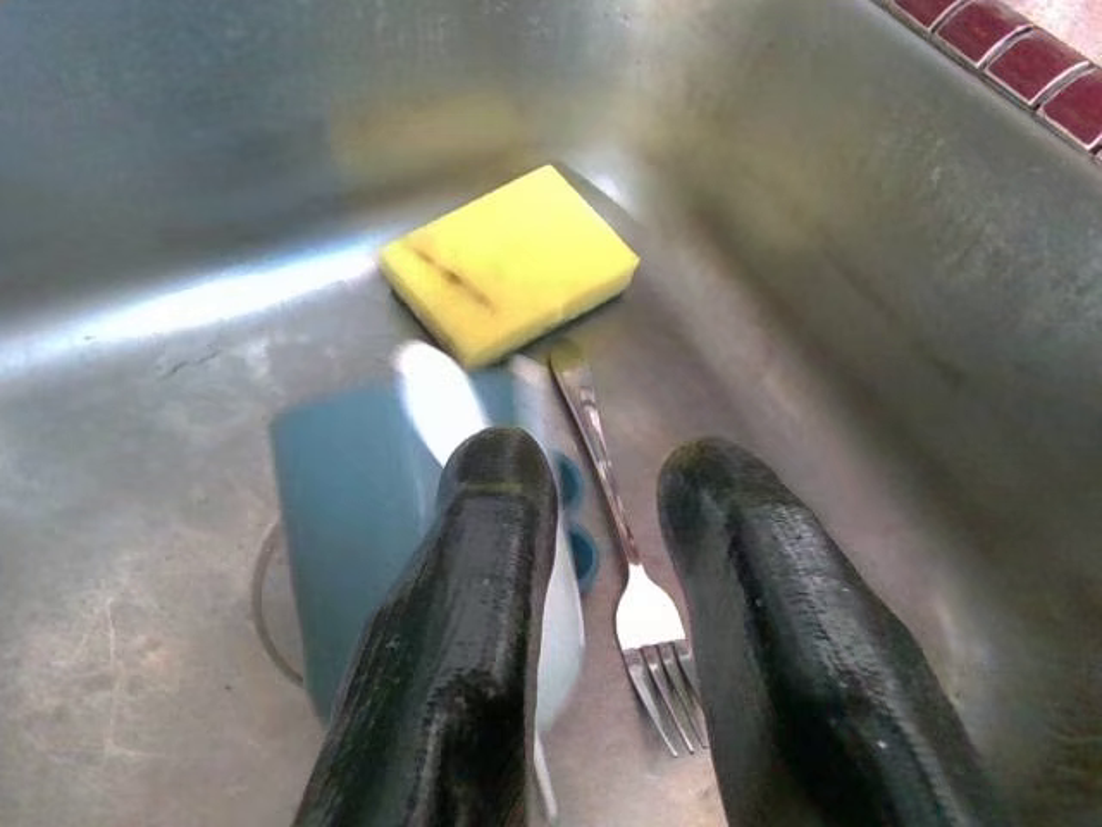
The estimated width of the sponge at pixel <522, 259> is 3.5 inches.
